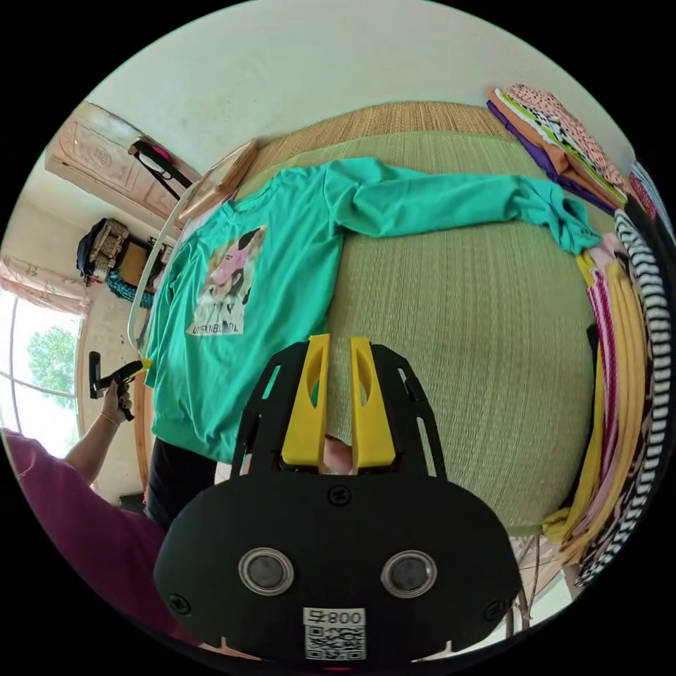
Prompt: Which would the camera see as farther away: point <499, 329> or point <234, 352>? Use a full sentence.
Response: Between point <499, 329> and point <234, 352>, the more distant from the lens is point <234, 352>.

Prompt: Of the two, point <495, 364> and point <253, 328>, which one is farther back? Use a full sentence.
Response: Of point <495, 364> and point <253, 328>, the more remote from the camera is point <253, 328>.

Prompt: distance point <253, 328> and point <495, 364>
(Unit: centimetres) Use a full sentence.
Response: From point <253, 328> to point <495, 364> it is 31 cm.

